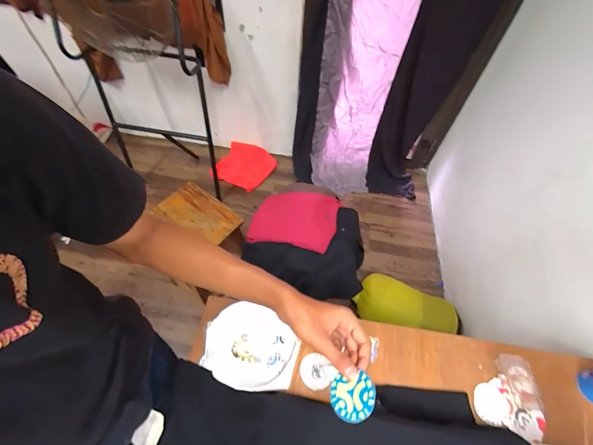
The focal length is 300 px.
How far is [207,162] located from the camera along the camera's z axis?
2.04m

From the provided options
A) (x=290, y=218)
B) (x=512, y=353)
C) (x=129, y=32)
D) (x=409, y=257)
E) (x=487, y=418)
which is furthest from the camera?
(x=409, y=257)

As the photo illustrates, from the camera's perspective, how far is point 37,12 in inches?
60.97

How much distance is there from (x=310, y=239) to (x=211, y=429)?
0.57 m

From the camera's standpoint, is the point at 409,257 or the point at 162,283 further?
the point at 409,257

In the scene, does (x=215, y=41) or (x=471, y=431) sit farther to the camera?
(x=215, y=41)

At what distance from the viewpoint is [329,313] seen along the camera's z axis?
1.357 feet

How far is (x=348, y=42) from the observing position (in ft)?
4.71

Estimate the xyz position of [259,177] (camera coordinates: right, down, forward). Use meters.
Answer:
(-0.242, -0.294, 1.955)

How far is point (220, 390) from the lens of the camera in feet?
1.93

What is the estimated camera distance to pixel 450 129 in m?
1.90

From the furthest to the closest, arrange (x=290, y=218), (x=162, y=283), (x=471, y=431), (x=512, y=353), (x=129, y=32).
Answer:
(x=162, y=283) → (x=129, y=32) → (x=290, y=218) → (x=512, y=353) → (x=471, y=431)

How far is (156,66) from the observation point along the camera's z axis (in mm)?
1614

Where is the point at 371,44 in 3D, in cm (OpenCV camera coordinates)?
(35.4, -84.3, 141.2)

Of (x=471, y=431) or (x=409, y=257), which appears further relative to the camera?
(x=409, y=257)

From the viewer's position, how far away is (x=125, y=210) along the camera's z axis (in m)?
0.35

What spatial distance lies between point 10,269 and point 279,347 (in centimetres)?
49.7

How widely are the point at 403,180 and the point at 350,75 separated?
801mm

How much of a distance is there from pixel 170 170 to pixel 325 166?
3.502ft

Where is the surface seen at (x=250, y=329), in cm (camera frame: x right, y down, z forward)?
(-10.2, 23.7, 65.9)

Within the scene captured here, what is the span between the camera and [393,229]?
1.80 meters

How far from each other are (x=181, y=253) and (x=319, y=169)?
5.228ft

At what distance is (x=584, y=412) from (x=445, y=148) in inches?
63.92
